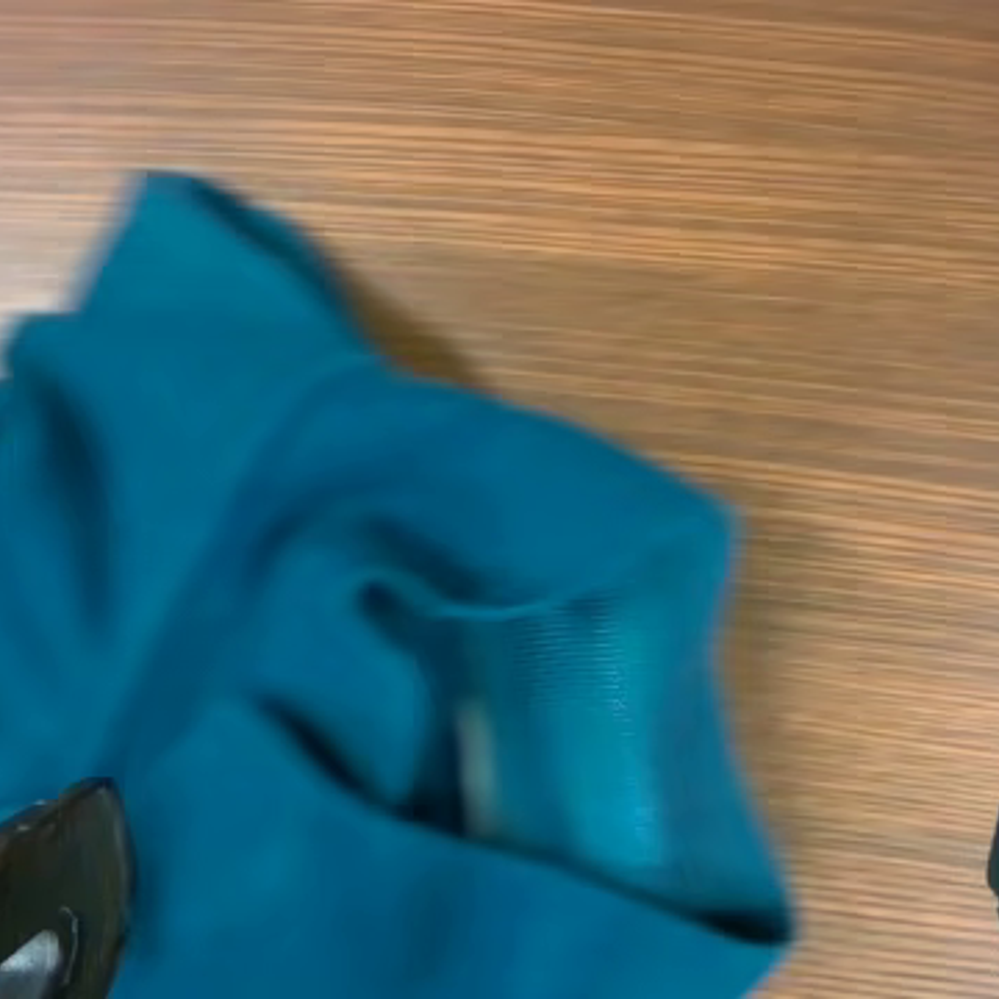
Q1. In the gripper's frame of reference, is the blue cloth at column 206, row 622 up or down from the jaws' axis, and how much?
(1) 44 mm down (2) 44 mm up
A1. (1) 44 mm down

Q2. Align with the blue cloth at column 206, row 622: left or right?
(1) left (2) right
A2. (1) left

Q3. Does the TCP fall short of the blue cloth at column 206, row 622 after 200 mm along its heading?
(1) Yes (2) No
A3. (2) No

